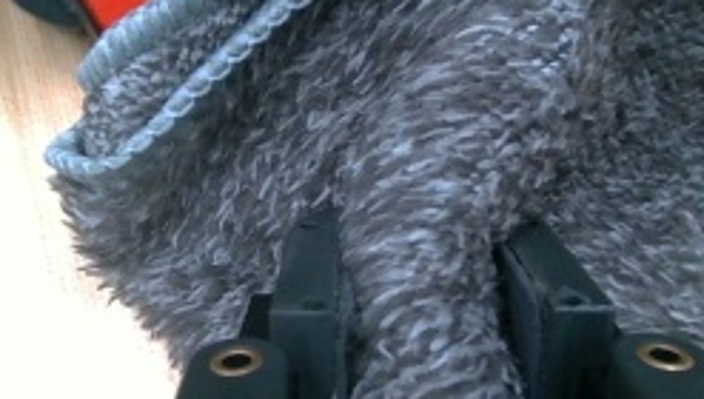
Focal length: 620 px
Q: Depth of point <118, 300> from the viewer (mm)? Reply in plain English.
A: The depth is 102mm.
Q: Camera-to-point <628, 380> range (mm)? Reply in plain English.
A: It's about 62mm away.
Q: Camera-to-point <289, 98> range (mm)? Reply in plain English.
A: Looks like 95mm.
